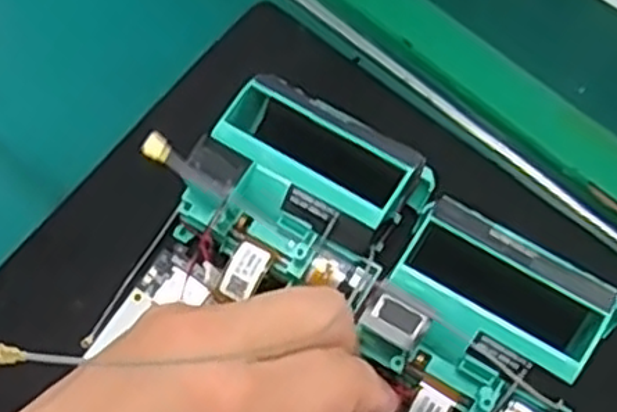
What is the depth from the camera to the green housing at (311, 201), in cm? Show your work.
Opposite edges: (221, 114), (414, 219)
Actual span across the view ~ 7.0 cm
Apparent span = sqrt((414 - 221)**2 + (219 - 114)**2) = 220 px
Focal length ~ 840 px
Distance = focal length * actual span / apparent span = 840 * 7.0 / 220 = 26.7 cm
